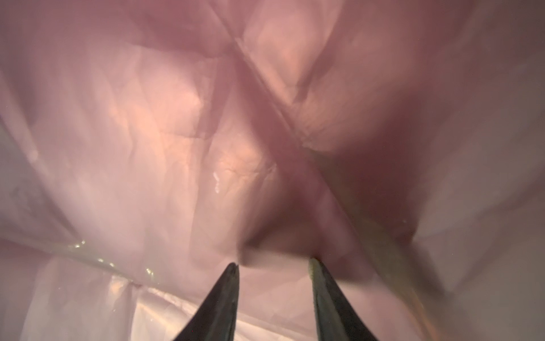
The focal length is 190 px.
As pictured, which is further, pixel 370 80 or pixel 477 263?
pixel 477 263

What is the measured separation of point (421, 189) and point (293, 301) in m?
0.086

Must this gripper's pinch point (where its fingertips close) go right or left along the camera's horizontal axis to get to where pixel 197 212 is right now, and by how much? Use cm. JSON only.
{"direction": "left", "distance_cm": 3.7}

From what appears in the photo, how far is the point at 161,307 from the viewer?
0.430 feet

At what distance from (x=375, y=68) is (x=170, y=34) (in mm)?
66

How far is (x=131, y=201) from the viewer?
0.094 meters

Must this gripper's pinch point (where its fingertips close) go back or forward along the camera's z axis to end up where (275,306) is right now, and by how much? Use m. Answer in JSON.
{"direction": "forward", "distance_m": 0.017}

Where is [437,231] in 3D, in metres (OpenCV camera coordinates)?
(0.066, 0.025, 0.077)

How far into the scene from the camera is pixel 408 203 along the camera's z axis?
0.074 metres

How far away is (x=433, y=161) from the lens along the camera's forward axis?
0.067m

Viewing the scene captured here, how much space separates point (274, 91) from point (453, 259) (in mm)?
99

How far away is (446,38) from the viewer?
0.053 meters

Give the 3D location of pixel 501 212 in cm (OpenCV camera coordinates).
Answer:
(8.3, 1.7, 7.0)

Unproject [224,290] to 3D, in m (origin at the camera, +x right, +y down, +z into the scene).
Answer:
(-0.019, 0.045, 0.072)

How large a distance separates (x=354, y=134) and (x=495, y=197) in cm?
5.5

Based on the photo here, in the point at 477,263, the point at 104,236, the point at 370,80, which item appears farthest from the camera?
the point at 104,236

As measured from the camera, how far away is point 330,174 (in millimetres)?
74

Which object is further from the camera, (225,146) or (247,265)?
(247,265)

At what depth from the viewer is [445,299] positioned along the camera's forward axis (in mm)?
90

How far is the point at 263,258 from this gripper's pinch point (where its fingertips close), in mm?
8

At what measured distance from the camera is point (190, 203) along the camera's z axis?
0.091 m

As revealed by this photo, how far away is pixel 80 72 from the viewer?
7.0cm

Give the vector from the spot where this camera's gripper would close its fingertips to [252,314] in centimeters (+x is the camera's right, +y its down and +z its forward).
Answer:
(-1.3, 3.7, 2.4)

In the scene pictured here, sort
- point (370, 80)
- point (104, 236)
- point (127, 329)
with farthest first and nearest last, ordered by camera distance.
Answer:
point (127, 329) > point (104, 236) > point (370, 80)

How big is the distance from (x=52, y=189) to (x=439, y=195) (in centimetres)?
17.7
